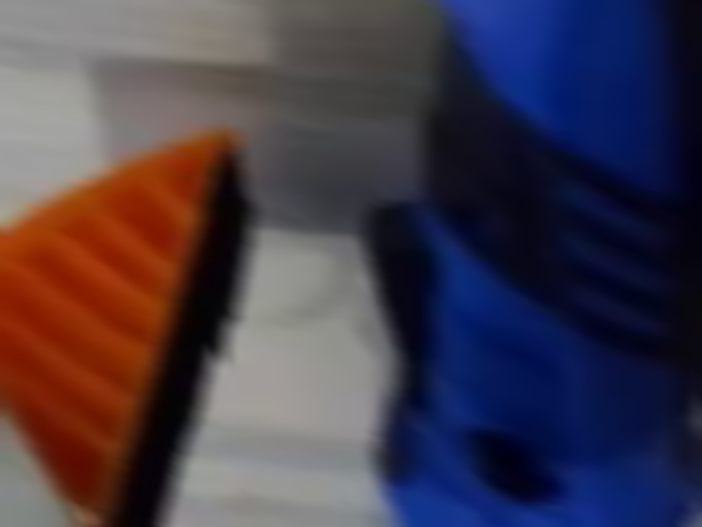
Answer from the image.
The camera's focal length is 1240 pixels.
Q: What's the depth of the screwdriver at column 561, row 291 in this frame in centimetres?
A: 16.9
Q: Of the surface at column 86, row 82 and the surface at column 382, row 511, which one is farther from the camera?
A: surface at column 382, row 511
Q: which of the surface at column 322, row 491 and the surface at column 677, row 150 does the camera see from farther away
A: surface at column 322, row 491
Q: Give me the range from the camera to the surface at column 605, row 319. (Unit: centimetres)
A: 17.1
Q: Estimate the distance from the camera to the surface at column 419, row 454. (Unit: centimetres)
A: 21.3
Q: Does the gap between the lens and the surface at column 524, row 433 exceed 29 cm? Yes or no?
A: No.
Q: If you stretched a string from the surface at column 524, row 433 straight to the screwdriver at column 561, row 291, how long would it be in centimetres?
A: 2.7
